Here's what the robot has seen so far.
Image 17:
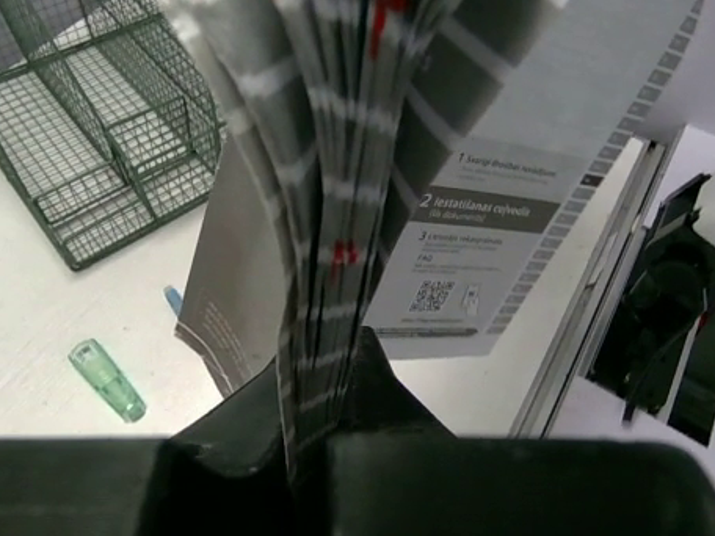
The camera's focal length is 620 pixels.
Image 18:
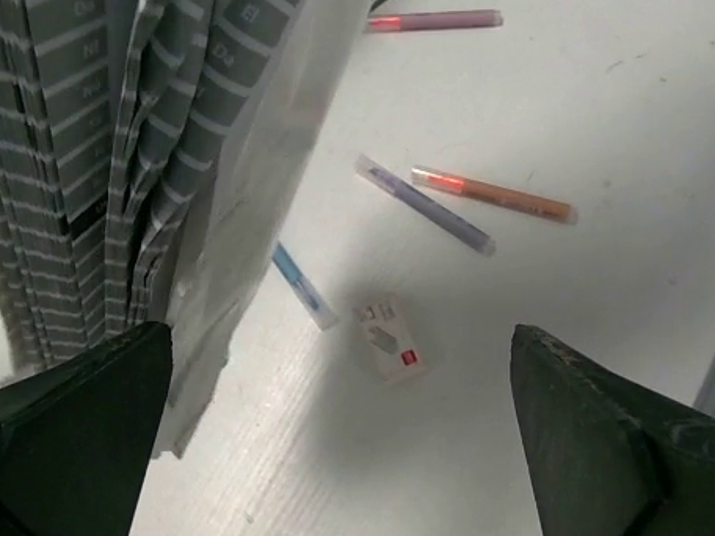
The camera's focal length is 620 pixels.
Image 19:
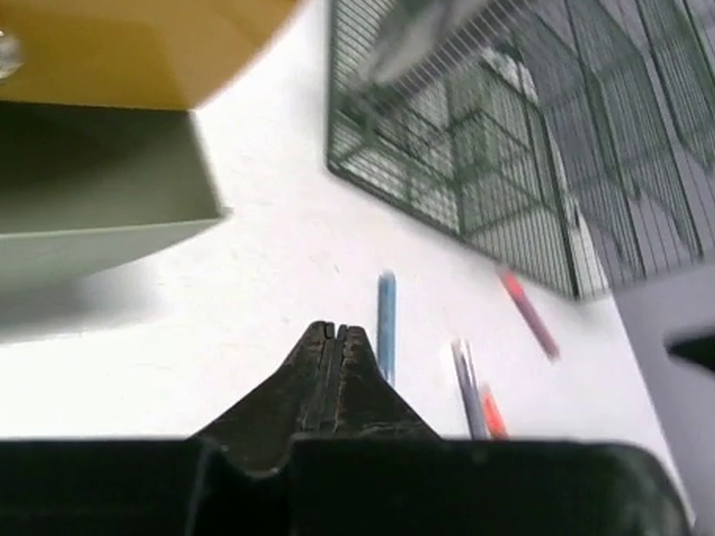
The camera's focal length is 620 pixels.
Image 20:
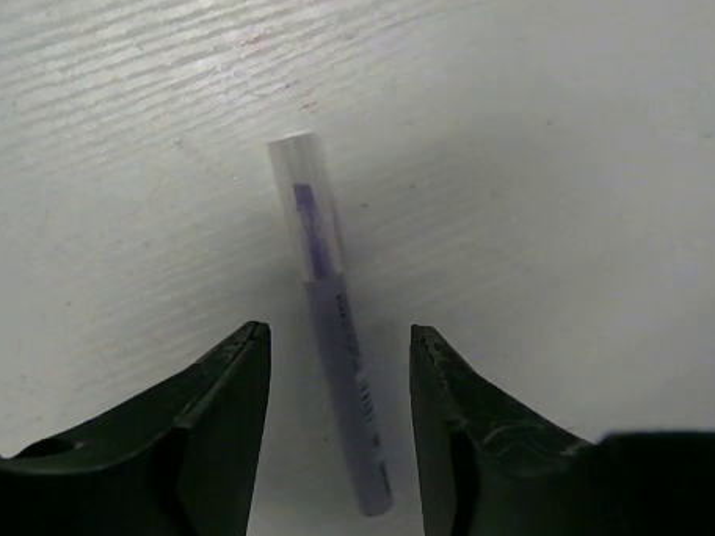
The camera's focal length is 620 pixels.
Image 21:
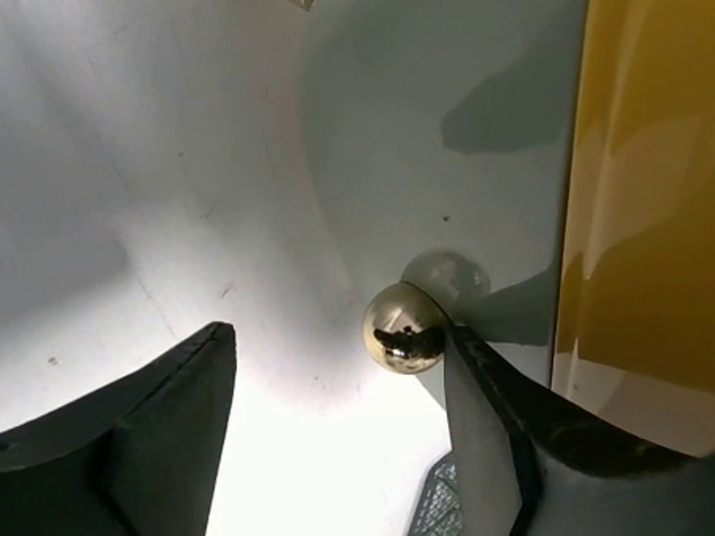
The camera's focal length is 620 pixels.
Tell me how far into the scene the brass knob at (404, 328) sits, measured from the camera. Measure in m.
The brass knob at (404, 328) sits about 0.148 m away.

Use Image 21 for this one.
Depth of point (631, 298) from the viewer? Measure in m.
Somewhere near 0.080 m.

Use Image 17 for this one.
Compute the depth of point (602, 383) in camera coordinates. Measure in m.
Its depth is about 0.562 m.

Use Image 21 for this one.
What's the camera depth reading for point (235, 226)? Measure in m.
Depth: 0.180 m.

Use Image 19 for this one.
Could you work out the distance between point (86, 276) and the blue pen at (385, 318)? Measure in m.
About 0.225 m, straight-line.

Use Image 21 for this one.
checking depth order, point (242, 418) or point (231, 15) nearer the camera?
Point (231, 15) is closest.

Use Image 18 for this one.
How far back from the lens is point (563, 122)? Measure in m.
It's 0.457 m away.

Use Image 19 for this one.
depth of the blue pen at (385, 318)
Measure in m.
0.473 m.

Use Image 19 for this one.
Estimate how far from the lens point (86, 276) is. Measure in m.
Approximately 0.323 m.

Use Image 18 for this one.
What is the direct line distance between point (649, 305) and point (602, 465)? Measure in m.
They're about 0.345 m apart.

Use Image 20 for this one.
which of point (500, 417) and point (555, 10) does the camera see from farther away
I think point (555, 10).

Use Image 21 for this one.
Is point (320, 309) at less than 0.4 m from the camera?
yep

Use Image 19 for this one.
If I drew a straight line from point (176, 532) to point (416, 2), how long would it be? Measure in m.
About 0.584 m.

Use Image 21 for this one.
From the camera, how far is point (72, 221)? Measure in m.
It's roughly 0.143 m from the lens.

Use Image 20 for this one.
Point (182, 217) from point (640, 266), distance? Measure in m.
About 0.135 m.

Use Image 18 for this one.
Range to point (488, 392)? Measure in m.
I'd estimate 0.394 m.

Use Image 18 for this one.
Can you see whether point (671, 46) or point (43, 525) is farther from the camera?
Point (671, 46) is farther.

